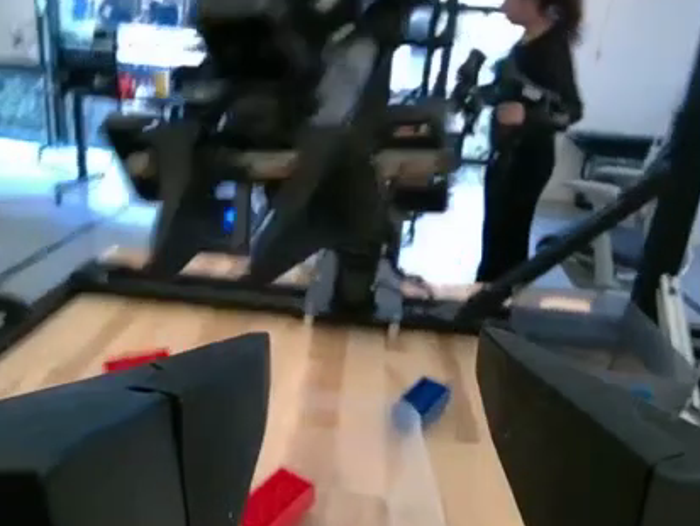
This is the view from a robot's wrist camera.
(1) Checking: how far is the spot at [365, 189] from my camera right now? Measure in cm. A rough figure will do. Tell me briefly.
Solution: The spot at [365, 189] sits 26 centimetres from the camera.
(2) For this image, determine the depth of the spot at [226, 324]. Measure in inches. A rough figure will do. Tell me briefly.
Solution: The distance between the lens and the spot at [226, 324] is 27 inches.
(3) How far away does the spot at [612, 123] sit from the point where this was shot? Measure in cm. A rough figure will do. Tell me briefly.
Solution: The spot at [612, 123] appears at a camera distance of 391 centimetres.
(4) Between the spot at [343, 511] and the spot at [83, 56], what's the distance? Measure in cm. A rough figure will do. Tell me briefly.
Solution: Going straight from the spot at [343, 511] to the spot at [83, 56] covers 420 centimetres.
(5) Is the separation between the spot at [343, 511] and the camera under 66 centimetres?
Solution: Yes.
